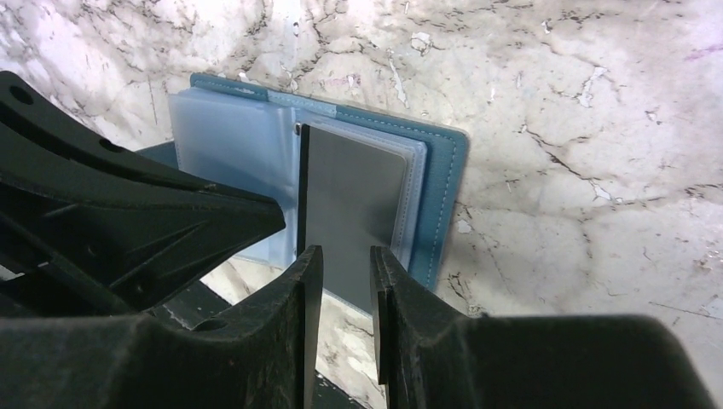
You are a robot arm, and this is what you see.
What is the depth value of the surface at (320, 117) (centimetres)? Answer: 17 cm
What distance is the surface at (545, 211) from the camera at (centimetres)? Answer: 13 cm
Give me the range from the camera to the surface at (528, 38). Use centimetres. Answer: 12 cm
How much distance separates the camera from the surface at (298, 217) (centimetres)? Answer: 20 cm
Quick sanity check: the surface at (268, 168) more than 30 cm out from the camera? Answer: No
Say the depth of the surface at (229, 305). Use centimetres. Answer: 29 cm
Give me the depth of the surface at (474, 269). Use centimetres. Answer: 16 cm
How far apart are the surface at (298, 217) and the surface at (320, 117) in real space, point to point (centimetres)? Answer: 6 cm
